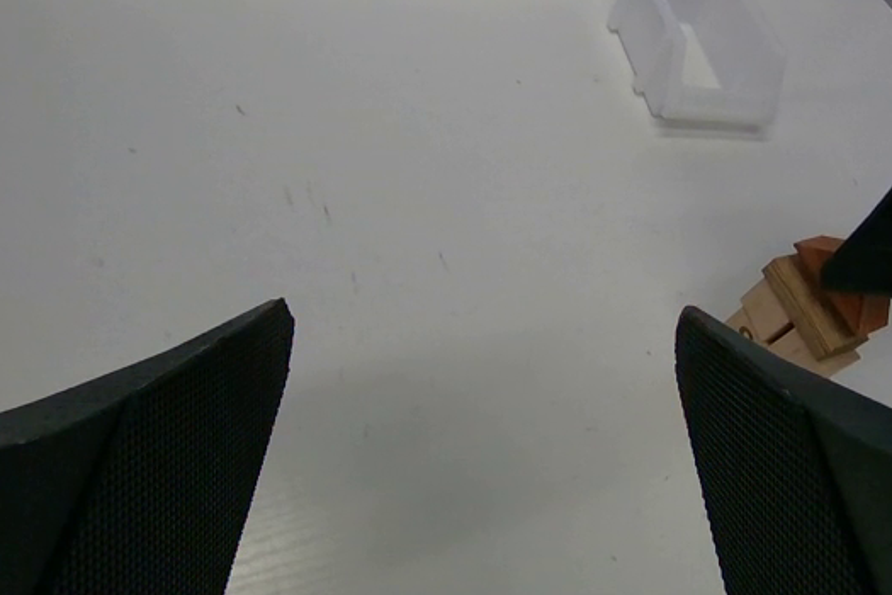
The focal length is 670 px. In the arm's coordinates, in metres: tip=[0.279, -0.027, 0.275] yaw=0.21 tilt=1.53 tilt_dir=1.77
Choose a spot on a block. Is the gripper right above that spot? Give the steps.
Block: pixel (826, 334)
Where the gripper would land: (367, 555)
Error right in the picture ≈ 0.220 m
Error up in the picture ≈ 0.099 m
Picture right, in the arm's axes = (cos(yaw), sin(yaw)) = (cos(0.21), sin(0.21)) = (0.978, 0.208)
Picture up, in the arm's axes = (-sin(yaw), cos(yaw)) = (-0.208, 0.978)
Move = error right * picture right + error up * picture up = 0.220 * (0.978, 0.208) + 0.099 * (-0.208, 0.978) = (0.195, 0.143) m
Target = tip + move = (0.279, -0.027) + (0.195, 0.143) = (0.474, 0.116) m
Distance to move = sqrt(0.195^2 + 0.143^2) = 0.242 m
Lined up (within 0.02 m)? 0.242 >= 0.02, so no
